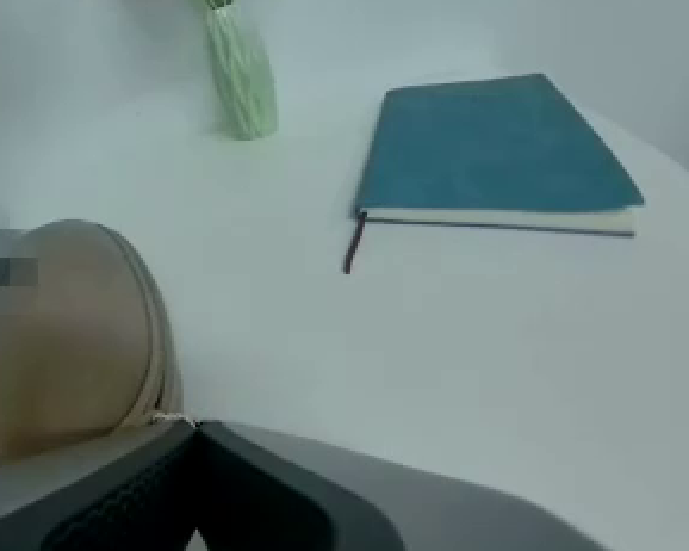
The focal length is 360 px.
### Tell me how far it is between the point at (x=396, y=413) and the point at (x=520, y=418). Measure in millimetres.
~42 mm

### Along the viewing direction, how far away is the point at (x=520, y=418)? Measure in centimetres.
~12.2 cm

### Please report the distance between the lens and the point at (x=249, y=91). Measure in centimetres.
~29.2 cm

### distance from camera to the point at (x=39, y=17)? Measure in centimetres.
~23.4 cm

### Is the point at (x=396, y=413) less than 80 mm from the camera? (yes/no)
no

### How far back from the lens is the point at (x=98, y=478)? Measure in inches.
~2.4 in

